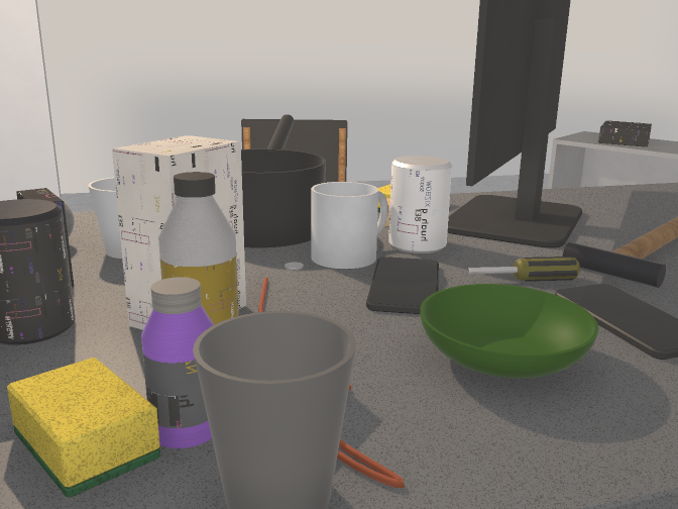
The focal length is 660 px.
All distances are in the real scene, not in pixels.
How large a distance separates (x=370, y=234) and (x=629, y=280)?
0.972ft

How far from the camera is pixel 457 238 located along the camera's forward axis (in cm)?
87.6

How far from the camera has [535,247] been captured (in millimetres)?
843

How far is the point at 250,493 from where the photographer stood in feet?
1.149

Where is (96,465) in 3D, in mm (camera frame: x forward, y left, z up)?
(391, 141, -123)

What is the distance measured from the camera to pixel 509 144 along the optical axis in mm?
830

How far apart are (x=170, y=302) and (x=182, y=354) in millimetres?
33

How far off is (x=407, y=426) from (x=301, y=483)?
0.412 feet

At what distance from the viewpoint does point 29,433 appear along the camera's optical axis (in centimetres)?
41.6

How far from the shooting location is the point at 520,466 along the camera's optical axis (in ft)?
1.359

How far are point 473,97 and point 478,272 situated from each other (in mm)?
186

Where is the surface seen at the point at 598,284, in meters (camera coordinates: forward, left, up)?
(0.698, -0.279, -0.032)

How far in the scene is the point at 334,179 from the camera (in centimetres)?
271.7

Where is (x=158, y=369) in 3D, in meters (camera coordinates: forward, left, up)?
(0.414, 0.111, -0.071)

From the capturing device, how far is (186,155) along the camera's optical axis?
1.779 ft

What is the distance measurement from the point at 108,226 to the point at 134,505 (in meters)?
0.449

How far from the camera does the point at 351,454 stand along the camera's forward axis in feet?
1.382
